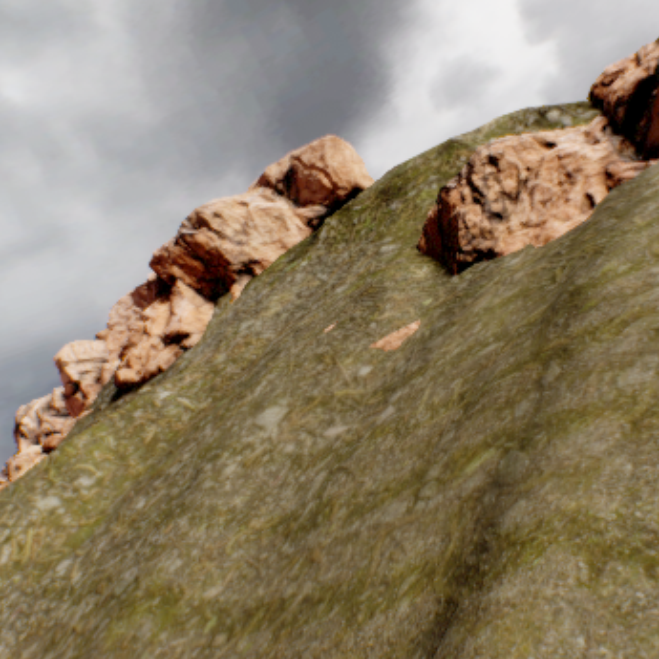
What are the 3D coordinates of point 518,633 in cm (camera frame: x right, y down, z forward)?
(253, 395, 825)

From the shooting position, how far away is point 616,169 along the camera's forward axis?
27.3 metres

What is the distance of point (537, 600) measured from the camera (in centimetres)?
853

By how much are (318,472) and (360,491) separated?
419cm

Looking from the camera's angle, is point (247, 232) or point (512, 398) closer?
point (512, 398)

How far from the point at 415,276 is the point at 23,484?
24.6 meters

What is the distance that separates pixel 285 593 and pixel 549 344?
936 cm

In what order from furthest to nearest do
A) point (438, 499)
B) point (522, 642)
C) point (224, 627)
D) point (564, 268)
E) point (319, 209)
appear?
point (319, 209) > point (564, 268) > point (224, 627) > point (438, 499) > point (522, 642)

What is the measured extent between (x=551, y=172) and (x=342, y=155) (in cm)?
3947

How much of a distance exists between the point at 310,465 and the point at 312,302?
78.3ft

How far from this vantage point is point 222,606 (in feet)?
60.8

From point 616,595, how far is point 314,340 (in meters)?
28.0

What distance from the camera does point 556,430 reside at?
40.4ft

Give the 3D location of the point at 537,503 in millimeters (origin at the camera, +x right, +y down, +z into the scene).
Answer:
(3690, 3004, 10729)

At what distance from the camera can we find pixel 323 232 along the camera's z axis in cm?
5873

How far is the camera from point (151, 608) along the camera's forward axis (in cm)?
2095

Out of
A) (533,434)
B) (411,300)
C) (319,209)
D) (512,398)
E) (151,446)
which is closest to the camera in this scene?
(533,434)

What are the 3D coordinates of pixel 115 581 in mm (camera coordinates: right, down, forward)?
(-7744, 9173, 24777)

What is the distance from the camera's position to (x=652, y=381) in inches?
452

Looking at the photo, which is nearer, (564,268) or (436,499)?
(436,499)

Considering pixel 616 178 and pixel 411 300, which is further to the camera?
pixel 411 300

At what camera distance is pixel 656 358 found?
12033 millimetres

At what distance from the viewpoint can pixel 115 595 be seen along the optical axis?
23.6 metres
